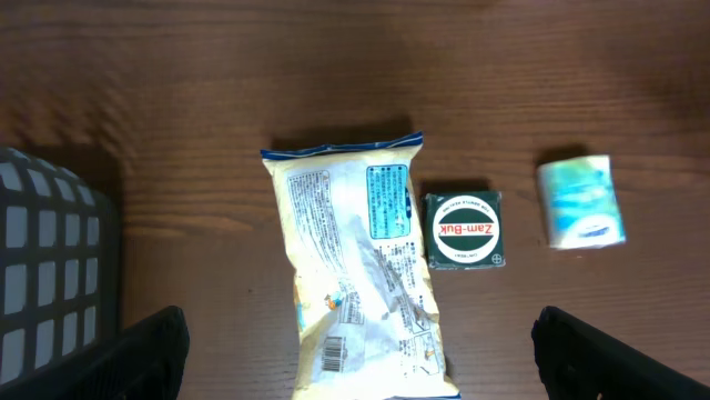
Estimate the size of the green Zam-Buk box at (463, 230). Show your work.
Real span ≈ 6.2 cm
Opposite edges: (426, 233), (501, 228)
Apparent span = √((501 − 426)² + (233 − 228)²) = 75 px
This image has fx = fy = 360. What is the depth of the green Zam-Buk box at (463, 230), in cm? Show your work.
Depth = focal length × real span ÷ apparent span = 360 × 6.2 ÷ 75 = 29.8 cm
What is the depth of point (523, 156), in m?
0.330
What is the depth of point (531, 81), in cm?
33.8
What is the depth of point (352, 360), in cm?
27.2
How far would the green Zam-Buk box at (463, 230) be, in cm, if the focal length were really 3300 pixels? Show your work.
Depth = focal length × real span ÷ apparent span = 3300 × 6.2 ÷ 75 = 272.8 cm
